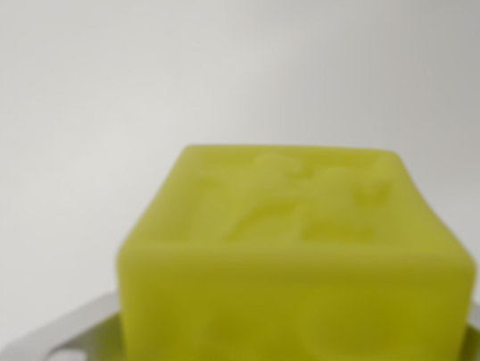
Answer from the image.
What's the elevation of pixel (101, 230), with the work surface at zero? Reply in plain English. Pixel (101, 230) is 0.000 meters above the work surface.
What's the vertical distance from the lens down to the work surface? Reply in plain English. The lens's height over the work surface is 0.359 meters.
